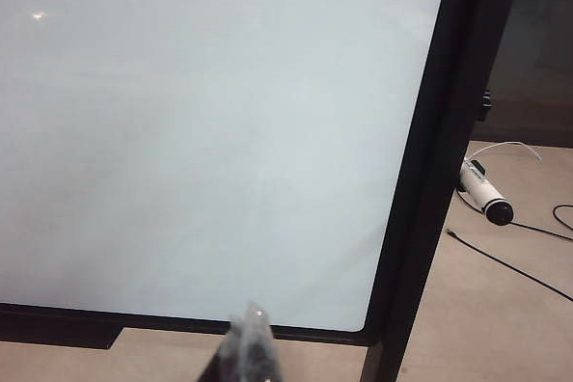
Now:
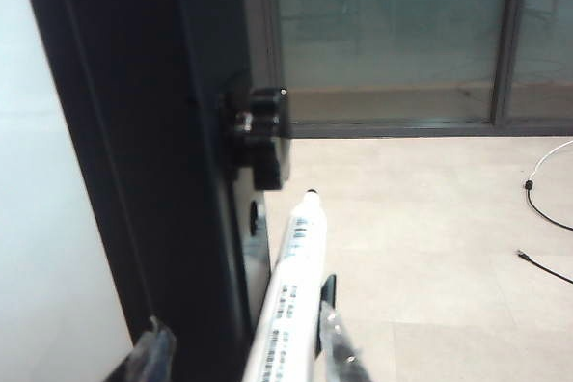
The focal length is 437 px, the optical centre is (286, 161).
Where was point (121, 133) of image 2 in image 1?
[457, 98]
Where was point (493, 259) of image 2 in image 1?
hidden
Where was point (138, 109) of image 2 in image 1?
[466, 92]
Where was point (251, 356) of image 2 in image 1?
[464, 175]
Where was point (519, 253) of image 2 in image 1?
[448, 231]
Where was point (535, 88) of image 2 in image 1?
hidden
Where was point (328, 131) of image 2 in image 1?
hidden
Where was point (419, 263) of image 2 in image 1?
hidden
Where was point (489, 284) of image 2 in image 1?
hidden
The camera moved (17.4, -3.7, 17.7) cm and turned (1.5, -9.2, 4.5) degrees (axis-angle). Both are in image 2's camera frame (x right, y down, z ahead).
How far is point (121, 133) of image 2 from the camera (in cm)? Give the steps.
In image 1: (457, 98)
Lens distortion: small
With the camera's turn undone = (457, 98) rotated by (-1.5, 9.2, -4.5) degrees = (537, 88)
Parallax in x = 537 - 121 = 416 px
Pixels from centre = 537 - 286 = 251 px
Depth = (focal length * move right - pixels from centre * move ahead) / parallax = (437 * 17.4 - 251 * 17.7) / 416 = (7603.8 - 4442.7) / 416 = 3161.1 / 416 = 7.6 cm
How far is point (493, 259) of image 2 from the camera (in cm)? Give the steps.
In image 1: hidden, so can't triangulate
Estimated depth: about 138.1 cm
